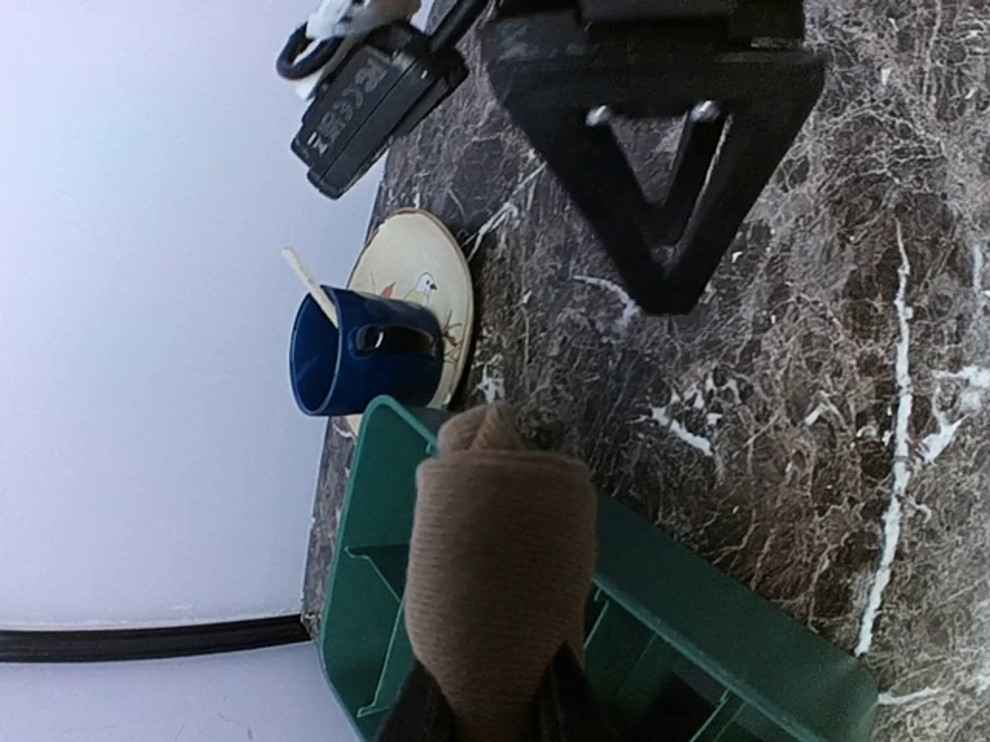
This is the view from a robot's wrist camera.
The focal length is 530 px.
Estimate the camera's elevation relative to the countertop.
22.7 centimeters.
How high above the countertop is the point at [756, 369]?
0.0 centimeters.
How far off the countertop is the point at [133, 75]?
26.6 centimeters.
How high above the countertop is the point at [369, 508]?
6.9 centimeters.
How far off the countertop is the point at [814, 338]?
0.0 centimeters.
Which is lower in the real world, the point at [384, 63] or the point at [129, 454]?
The point at [384, 63].
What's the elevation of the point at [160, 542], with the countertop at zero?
17.6 centimeters.
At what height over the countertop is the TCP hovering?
16.5 centimeters.
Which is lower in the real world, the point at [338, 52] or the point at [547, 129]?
The point at [547, 129].
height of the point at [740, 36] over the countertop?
14.8 centimeters.
